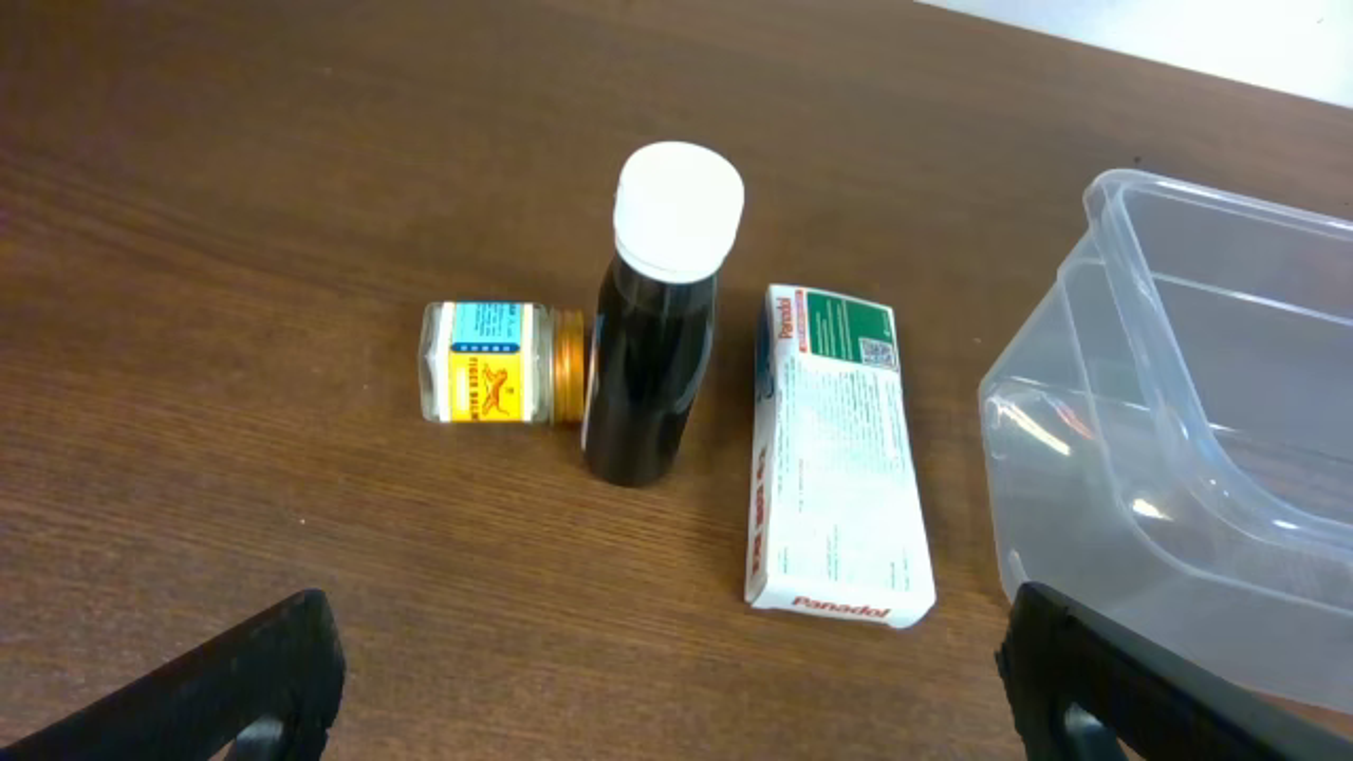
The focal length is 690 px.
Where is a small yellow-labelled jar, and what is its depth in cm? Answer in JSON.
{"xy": [499, 347], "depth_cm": 21.2}
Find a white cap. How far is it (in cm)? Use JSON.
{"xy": [679, 197], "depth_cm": 16.0}
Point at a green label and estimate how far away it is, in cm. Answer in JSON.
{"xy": [853, 337], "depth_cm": 25.6}
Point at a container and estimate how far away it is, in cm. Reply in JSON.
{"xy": [1168, 383], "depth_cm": 17.2}
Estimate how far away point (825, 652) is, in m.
0.213
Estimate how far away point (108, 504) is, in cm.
20.1
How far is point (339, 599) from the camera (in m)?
0.197
